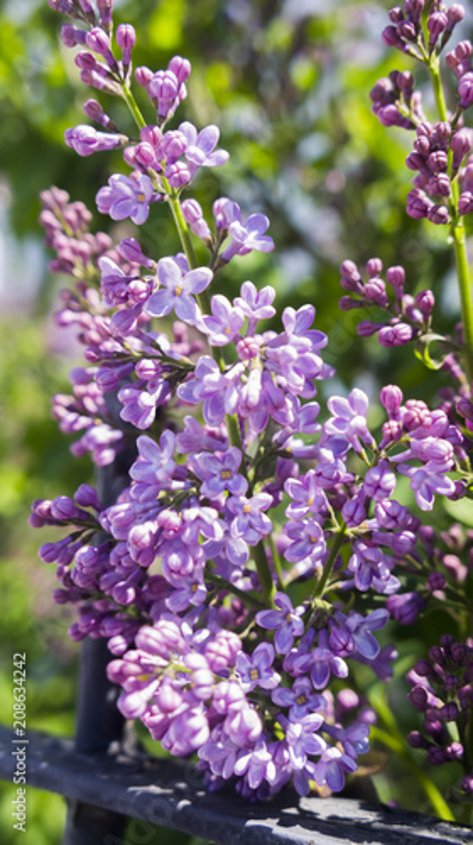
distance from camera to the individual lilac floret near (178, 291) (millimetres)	316
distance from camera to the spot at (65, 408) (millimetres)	384
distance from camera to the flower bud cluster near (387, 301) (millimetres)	357
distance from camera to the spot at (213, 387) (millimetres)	308
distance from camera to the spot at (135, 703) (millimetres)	298
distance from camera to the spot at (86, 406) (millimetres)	378
